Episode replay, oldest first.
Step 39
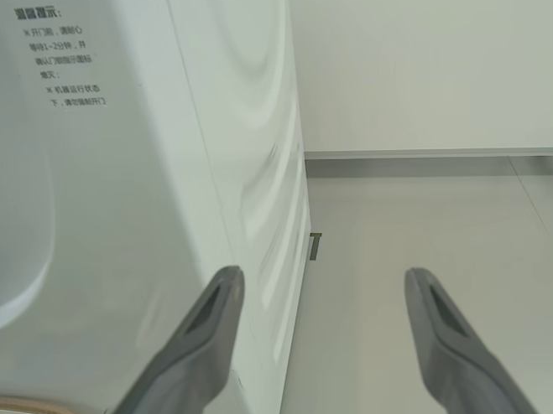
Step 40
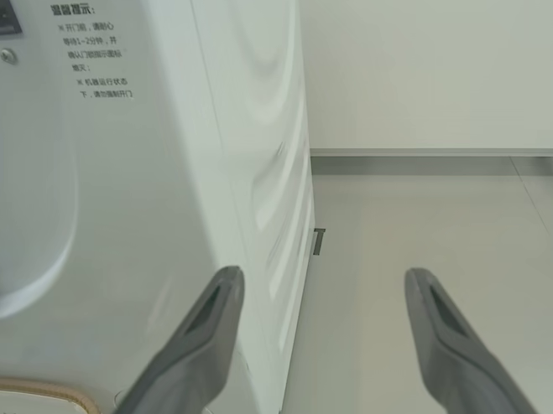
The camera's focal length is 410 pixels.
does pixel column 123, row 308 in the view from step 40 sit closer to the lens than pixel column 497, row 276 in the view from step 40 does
Yes
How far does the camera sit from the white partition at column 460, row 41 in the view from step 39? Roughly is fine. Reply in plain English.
82 centimeters, roughly.
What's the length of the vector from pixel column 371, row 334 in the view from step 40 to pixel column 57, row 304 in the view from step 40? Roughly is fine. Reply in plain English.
Roughly 43 centimeters in a straight line.
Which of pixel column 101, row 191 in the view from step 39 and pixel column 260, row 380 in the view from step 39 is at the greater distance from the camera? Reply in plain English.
The farther one is pixel column 260, row 380 in the view from step 39.
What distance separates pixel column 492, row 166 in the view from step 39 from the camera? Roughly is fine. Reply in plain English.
103 centimeters or so.
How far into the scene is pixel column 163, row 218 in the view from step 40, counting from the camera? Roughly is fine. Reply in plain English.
Pixel column 163, row 218 in the view from step 40 sits about 28 centimeters away.
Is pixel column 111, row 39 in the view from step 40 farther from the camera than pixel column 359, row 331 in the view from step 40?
No
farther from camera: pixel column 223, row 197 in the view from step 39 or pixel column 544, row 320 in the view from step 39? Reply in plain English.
Pixel column 544, row 320 in the view from step 39 is the farther one.
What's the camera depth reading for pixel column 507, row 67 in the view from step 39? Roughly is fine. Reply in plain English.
The camera is 83 centimeters from pixel column 507, row 67 in the view from step 39.
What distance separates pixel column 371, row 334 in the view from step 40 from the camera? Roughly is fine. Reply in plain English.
Maybe 61 centimeters.
